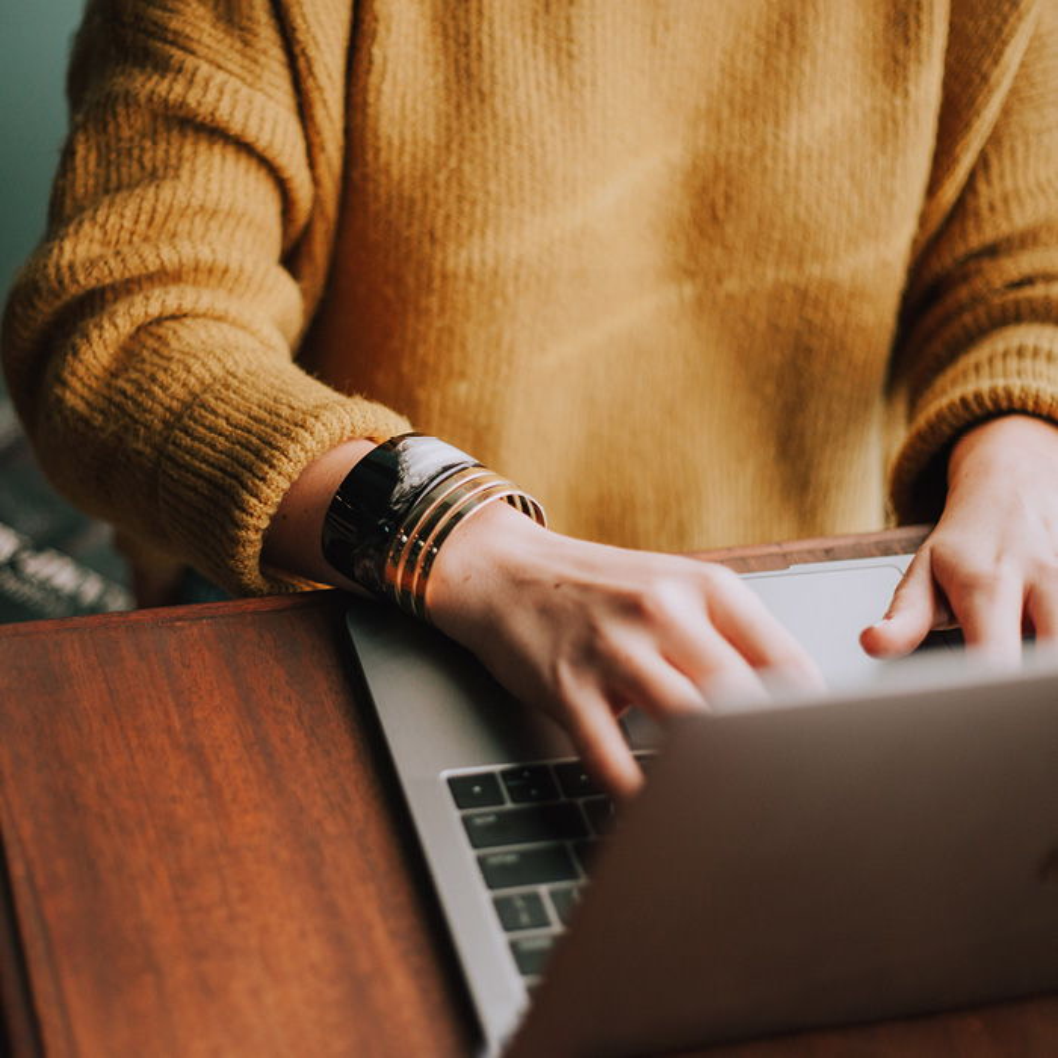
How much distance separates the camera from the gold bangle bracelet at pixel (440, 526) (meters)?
Roughly 0.68 meters from the viewpoint.
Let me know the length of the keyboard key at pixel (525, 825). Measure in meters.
Roughly 0.04 meters.
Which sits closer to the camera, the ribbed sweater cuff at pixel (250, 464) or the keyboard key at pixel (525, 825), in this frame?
The keyboard key, by the look of it.
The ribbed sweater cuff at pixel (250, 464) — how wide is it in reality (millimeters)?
It's about 91 millimeters across.
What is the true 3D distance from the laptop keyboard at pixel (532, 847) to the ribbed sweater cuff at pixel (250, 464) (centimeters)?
~22 centimeters
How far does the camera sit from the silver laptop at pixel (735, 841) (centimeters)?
Depth: 48 centimeters.
